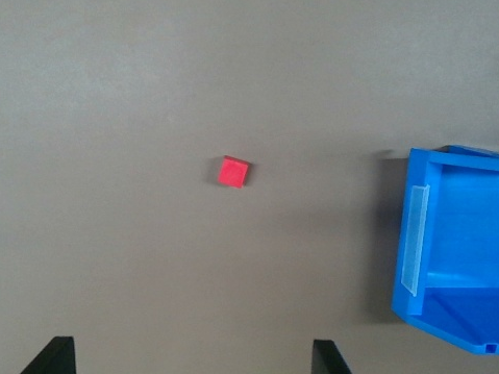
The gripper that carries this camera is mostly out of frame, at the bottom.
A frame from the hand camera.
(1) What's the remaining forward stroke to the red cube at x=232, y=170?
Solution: Looks like 43.5 centimetres.
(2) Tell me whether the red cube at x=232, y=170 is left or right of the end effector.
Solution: right
